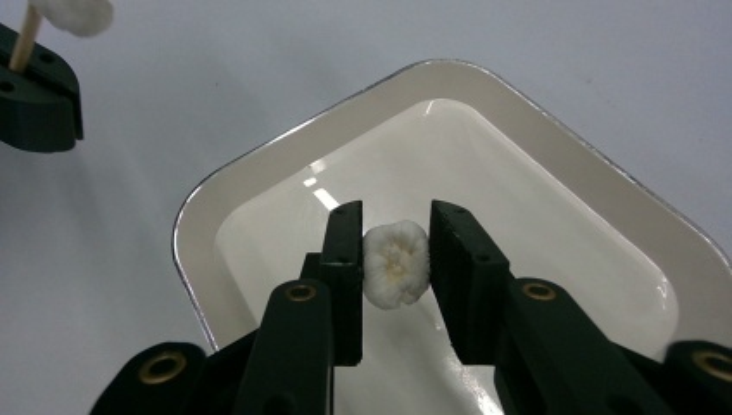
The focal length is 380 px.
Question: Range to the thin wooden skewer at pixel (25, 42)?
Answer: 87 millimeters

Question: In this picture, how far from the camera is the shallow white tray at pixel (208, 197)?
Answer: 148 millimeters

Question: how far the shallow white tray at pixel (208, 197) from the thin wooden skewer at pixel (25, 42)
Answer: 72 millimeters

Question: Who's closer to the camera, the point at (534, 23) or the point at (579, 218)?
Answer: the point at (579, 218)

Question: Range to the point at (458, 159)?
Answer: 163 millimeters

